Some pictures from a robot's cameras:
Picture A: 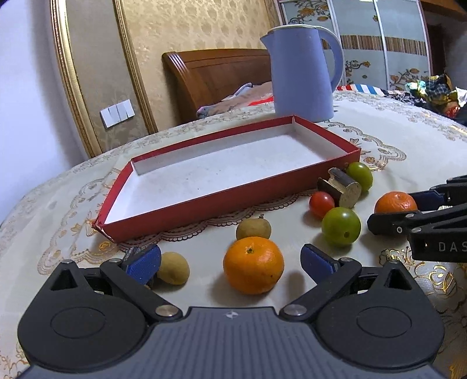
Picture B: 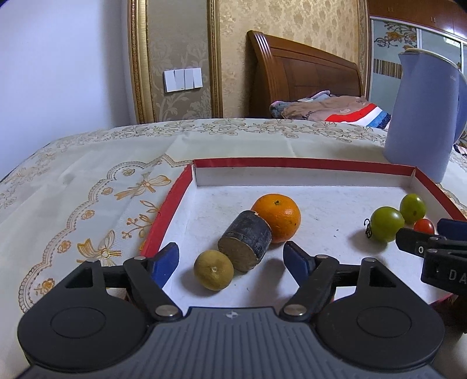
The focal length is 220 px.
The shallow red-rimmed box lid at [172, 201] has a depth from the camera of 186mm.
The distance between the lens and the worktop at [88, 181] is 282mm.
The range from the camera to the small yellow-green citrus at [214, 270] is 134mm.
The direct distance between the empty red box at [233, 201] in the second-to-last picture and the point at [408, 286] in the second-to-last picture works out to 181mm.
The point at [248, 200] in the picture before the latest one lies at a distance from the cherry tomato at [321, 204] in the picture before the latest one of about 76mm.
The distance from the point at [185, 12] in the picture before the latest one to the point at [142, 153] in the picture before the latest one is 1338mm.
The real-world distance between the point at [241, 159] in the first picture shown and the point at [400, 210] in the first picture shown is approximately 241mm.
